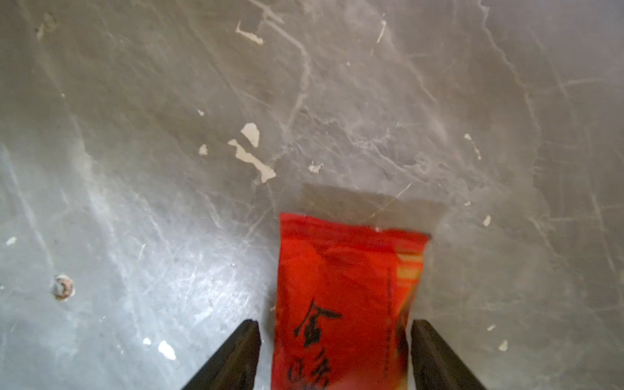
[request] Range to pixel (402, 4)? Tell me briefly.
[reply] The z-distance from the camera to pixel (402, 4) is 10.2 cm.
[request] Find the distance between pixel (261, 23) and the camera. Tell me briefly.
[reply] The depth at pixel (261, 23) is 10.6 cm.
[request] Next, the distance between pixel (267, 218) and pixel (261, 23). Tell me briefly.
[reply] The 3D distance between pixel (267, 218) and pixel (261, 23) comes to 7.9 cm.
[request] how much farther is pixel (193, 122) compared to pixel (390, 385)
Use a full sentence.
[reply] Taking pixel (390, 385) as the reference, pixel (193, 122) is farther away by 2.3 cm.
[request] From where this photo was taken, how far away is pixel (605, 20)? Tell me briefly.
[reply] The range from the camera to pixel (605, 20) is 9.5 cm.
